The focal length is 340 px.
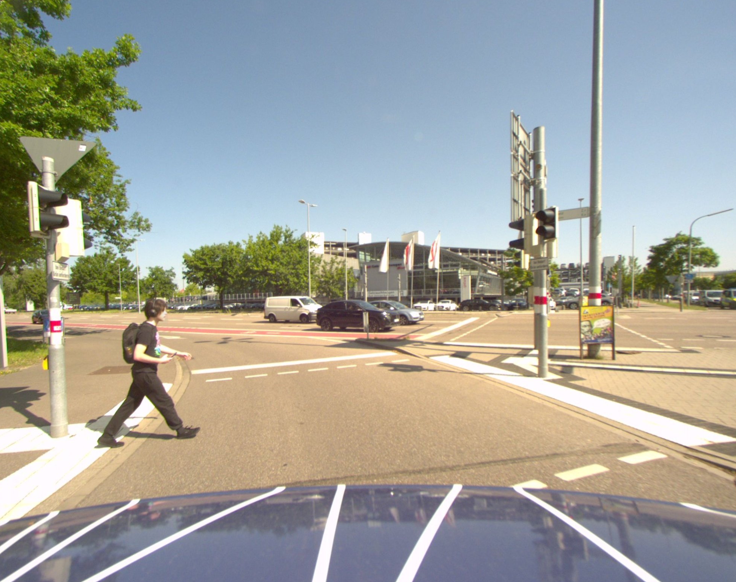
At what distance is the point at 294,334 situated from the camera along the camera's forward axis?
707 inches

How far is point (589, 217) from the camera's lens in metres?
8.63

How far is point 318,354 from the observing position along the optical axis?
36.9ft

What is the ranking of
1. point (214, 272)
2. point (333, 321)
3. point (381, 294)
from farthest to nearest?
point (381, 294)
point (214, 272)
point (333, 321)

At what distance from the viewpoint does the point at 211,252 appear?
5184 centimetres

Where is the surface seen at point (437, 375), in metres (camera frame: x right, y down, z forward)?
(1.53, 1.93, 7.80)

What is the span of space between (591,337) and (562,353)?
2.27m

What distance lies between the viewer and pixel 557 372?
7.73 meters

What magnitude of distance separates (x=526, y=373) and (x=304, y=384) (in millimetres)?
4881

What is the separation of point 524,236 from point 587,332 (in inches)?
129

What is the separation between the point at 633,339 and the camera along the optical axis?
42.8ft

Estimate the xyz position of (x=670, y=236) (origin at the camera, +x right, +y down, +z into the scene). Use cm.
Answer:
(3270, -571, 4068)

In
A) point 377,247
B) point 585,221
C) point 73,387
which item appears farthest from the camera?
point 377,247

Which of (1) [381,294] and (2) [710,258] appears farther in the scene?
(1) [381,294]

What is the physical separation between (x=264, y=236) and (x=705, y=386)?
53.3 m

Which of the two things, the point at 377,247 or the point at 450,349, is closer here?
the point at 450,349

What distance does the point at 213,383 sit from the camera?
7.59 m

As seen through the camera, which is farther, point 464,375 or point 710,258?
point 710,258

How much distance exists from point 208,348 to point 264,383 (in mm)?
7631

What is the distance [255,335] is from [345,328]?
4952mm

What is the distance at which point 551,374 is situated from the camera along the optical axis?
772 centimetres

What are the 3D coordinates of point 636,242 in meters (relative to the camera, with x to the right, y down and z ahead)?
(28.29, -5.03, 39.38)

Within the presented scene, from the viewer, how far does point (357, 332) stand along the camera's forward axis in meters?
18.2
